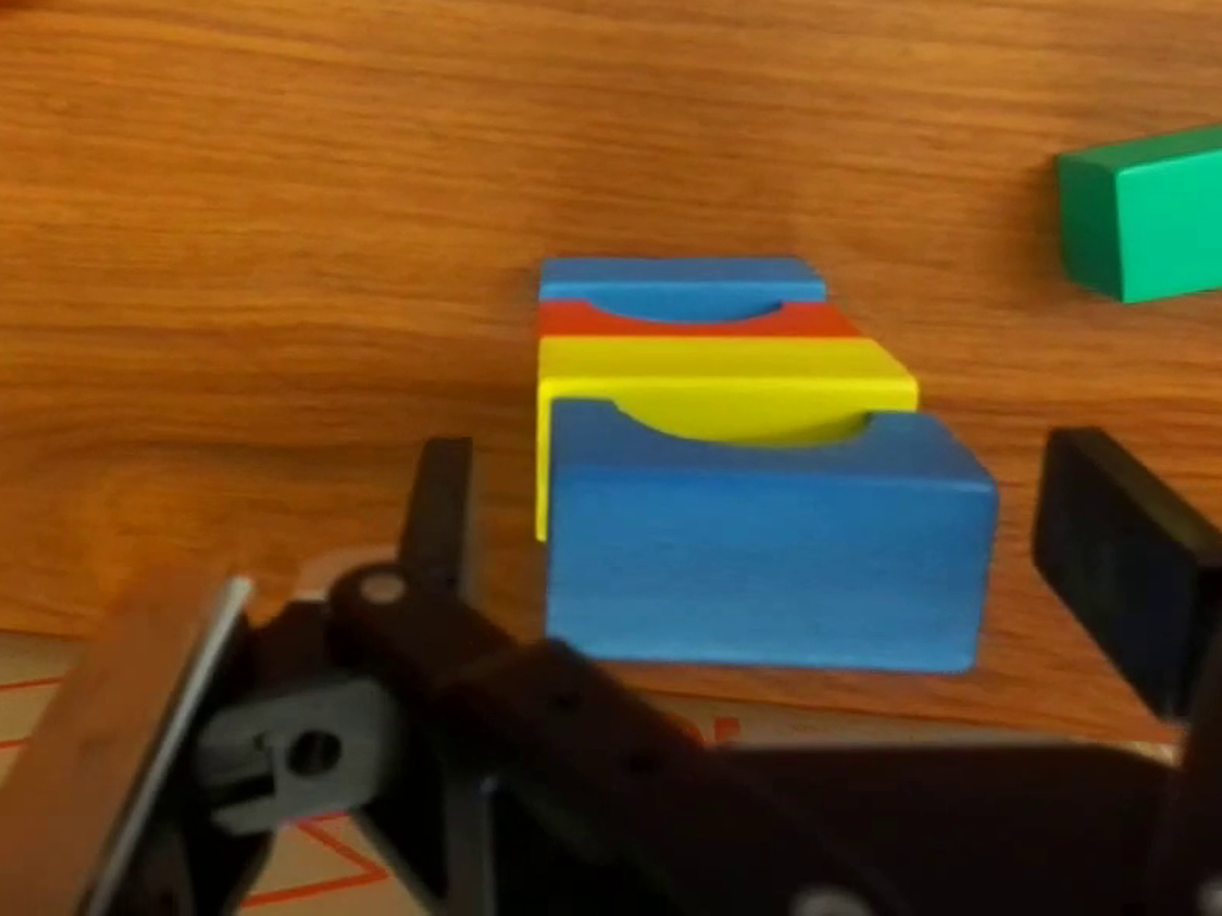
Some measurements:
Q1. How long is the blue block at <735, 554> physically? Report lengths in inches. Return JSON.
A1. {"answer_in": 2.3}

Q2. Estimate the distance from the camera to the blue block at <735, 554>. Report lengths in inches. Return JSON.
A2. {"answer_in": 6.1}

Q3. how wide the blue block at <735, 554> is? Report lengths in inches. Return JSON.
A3. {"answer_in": 1.2}

